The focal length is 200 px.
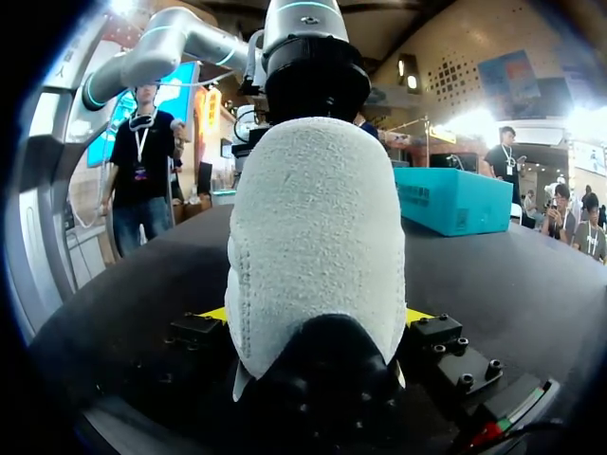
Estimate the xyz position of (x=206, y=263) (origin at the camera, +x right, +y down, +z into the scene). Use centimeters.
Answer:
(-15.5, 4.3, 24.8)

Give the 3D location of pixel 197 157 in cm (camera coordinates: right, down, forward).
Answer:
(-273.2, -173.3, 375.8)

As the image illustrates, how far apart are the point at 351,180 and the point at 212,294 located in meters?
0.186

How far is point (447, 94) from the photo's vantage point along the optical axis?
3863 millimetres

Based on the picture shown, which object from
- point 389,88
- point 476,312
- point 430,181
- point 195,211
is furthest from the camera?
point 389,88

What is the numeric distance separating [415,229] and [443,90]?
258.58 inches

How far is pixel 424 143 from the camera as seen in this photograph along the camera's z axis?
16.859 ft

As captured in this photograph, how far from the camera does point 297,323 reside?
0.176ft

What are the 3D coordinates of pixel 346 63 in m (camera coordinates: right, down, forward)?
(0.017, -0.098, 0.083)

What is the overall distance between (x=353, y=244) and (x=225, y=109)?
6450 mm

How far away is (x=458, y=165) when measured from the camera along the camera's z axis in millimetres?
4769

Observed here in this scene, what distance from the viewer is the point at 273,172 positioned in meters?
0.060

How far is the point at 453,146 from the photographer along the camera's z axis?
181.65 inches

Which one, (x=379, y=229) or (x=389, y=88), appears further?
(x=389, y=88)

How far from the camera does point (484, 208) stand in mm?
347

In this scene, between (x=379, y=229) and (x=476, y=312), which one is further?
(x=476, y=312)

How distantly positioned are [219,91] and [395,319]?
5.907m

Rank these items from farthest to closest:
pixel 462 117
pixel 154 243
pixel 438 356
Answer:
pixel 462 117, pixel 154 243, pixel 438 356

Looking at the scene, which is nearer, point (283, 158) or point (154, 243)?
point (283, 158)

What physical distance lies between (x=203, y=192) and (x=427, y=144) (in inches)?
241.53

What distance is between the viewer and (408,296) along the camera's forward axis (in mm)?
178

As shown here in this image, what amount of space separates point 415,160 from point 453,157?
51.27 inches

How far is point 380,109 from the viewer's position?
5485 mm
